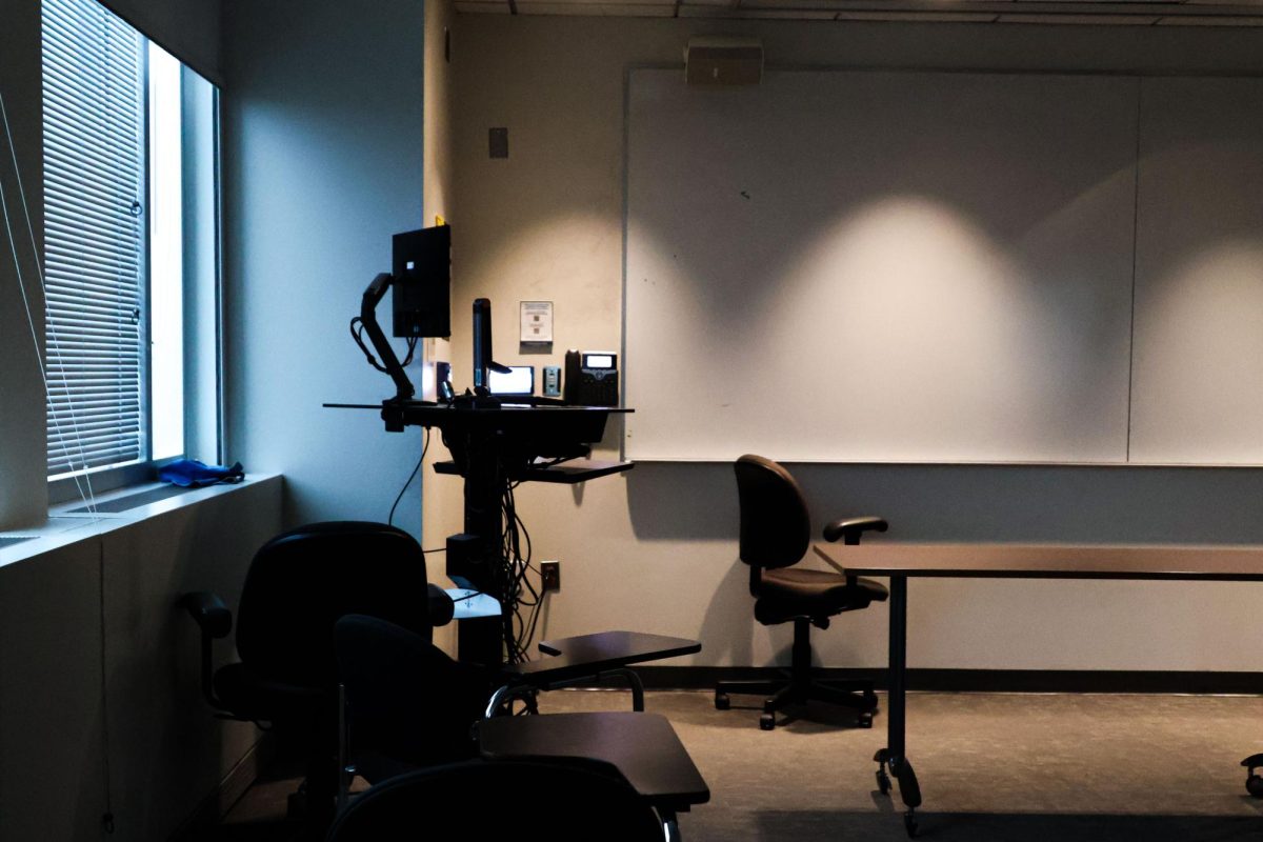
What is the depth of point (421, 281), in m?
2.999
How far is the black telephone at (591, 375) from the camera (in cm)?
452.7
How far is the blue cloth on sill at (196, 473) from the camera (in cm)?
320.5
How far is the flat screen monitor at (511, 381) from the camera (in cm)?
449.2
